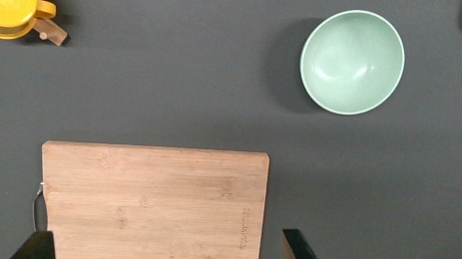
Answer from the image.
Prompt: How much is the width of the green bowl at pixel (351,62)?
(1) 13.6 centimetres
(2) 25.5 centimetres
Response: 1

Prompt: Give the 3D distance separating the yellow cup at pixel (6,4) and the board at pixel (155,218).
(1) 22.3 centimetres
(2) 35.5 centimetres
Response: 2

